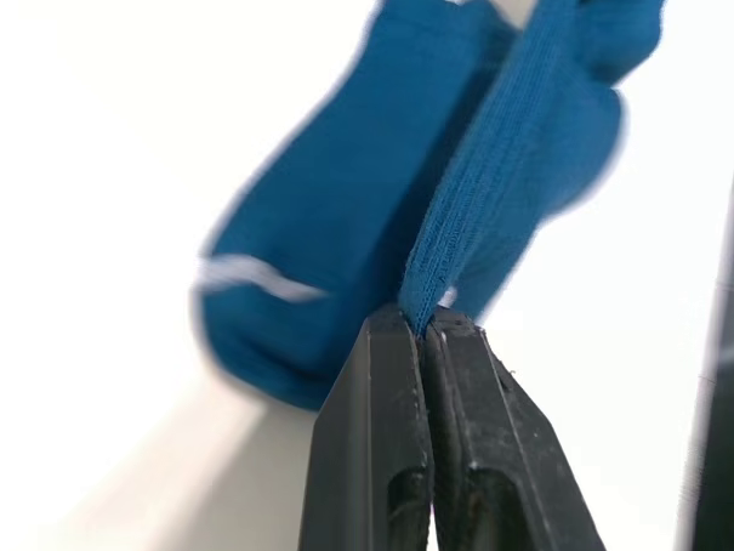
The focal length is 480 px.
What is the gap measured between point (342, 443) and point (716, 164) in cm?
23.6

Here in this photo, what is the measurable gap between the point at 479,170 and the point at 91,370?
0.349 ft

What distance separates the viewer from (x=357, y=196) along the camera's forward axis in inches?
5.73

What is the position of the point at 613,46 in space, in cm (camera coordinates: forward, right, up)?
(18.0, 9.3, 8.7)

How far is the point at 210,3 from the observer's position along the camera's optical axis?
198 millimetres

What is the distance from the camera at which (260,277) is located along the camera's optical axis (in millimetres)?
129

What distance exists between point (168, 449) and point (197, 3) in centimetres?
17.4

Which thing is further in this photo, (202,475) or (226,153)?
(226,153)

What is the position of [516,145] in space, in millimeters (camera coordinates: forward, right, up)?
(105, 33, 29)

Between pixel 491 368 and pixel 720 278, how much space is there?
164 mm

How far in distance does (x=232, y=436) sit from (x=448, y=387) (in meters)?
0.075

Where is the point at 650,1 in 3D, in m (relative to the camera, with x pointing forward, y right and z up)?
(0.182, 0.109, 0.105)

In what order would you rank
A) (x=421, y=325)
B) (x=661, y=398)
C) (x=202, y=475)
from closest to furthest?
(x=421, y=325)
(x=202, y=475)
(x=661, y=398)

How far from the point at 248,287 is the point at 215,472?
0.046 m

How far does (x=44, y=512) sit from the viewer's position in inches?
4.22

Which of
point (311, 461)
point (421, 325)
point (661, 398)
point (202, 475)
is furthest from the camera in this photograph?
point (661, 398)

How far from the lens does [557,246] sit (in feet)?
0.569

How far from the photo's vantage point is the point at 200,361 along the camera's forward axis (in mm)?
128

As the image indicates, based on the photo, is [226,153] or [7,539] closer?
[7,539]

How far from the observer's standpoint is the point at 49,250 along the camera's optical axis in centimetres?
13.5

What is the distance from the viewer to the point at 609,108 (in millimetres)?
183

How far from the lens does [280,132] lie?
172mm

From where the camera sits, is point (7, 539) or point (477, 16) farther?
point (477, 16)
